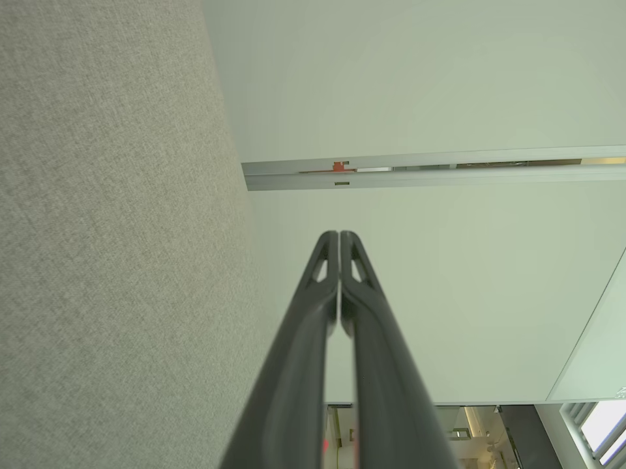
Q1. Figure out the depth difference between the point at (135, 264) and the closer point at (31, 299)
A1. Looks like 0.064 m.

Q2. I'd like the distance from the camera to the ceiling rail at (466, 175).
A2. The depth is 0.702 m.

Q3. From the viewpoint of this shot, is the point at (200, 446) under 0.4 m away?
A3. yes

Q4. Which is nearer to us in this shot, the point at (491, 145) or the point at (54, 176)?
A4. The point at (54, 176) is closest.

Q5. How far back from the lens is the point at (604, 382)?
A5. Looks like 1.097 m.

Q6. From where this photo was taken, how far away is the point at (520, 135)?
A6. About 0.639 m from the camera.

